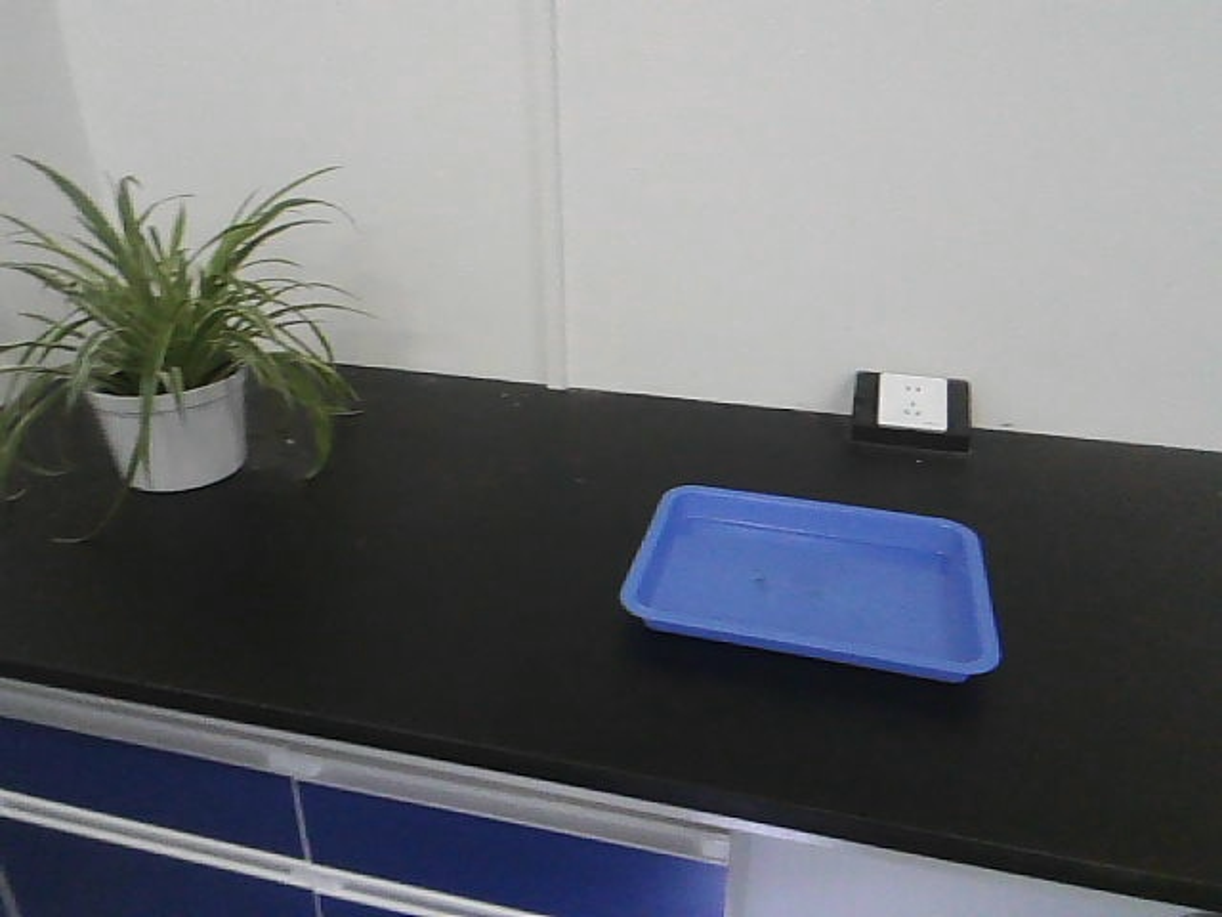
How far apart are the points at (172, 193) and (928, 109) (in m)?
1.093
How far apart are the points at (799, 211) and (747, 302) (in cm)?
13.9
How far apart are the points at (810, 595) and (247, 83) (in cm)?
106.0
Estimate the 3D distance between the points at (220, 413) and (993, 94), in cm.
100.4
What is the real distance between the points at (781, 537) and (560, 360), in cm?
51.2
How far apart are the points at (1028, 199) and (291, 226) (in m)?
1.036
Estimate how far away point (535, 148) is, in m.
1.251
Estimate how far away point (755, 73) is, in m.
1.167
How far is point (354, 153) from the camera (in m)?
1.327
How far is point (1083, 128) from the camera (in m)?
1.113
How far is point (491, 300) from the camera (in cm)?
136.1
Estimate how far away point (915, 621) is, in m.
0.882
